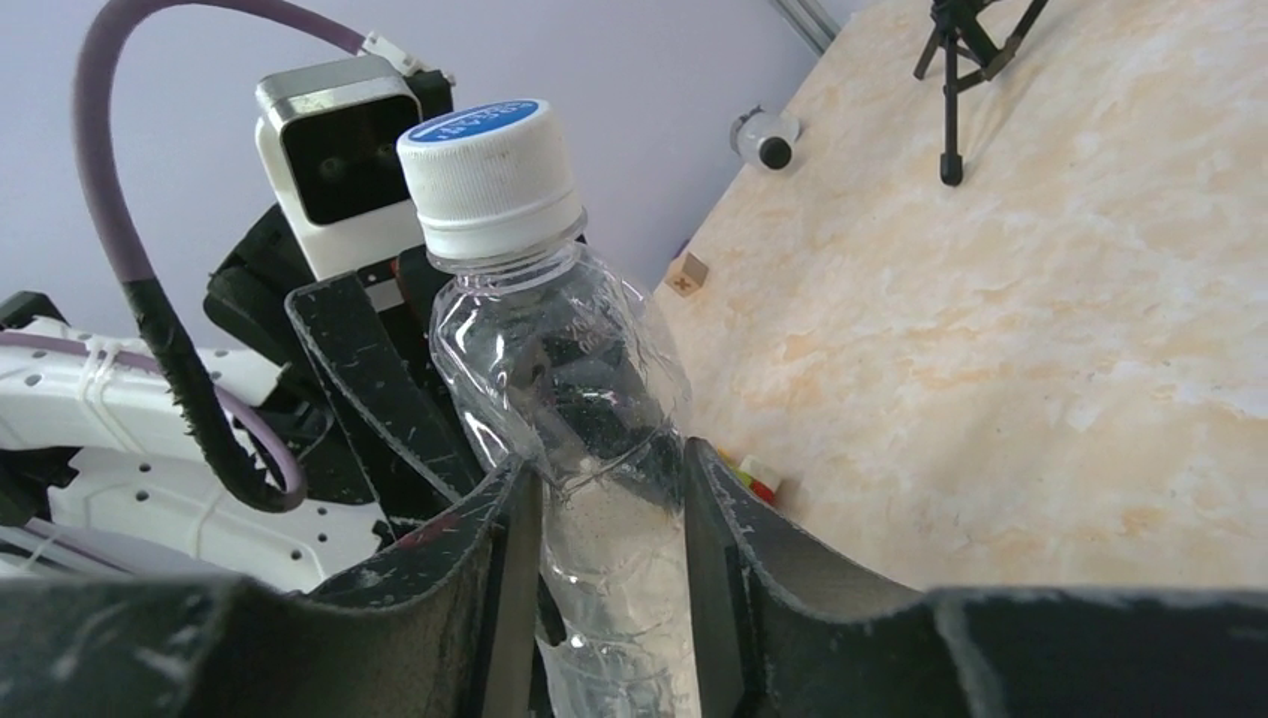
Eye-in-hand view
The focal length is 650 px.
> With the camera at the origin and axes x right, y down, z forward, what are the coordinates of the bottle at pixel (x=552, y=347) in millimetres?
(-15, -3, 123)
